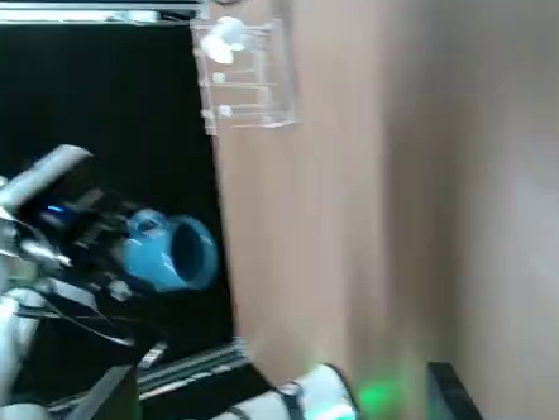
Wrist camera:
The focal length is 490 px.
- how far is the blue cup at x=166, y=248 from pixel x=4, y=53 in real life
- roughly 120.9 cm
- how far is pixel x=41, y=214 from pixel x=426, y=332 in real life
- roughly 60.2 cm
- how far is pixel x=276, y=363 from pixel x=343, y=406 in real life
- roughly 39.5 cm
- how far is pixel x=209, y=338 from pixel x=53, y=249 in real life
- roughly 129.3 cm
